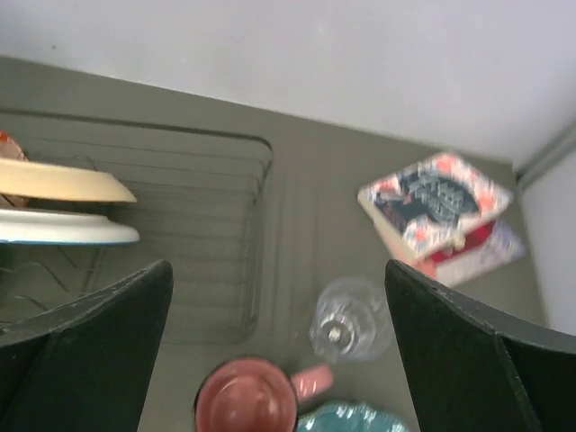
Query: distance left right from fingers to the teal scalloped plate at [338, 416]? No need to be exact.
Result: Right by 6 cm
Query: Under 10 cm from my fingertips to the white plate at [24, 227]?
Result: No
Query: What distance separates the teal scalloped plate at [338, 416] from the camera? No need to be exact.
Result: 39 cm
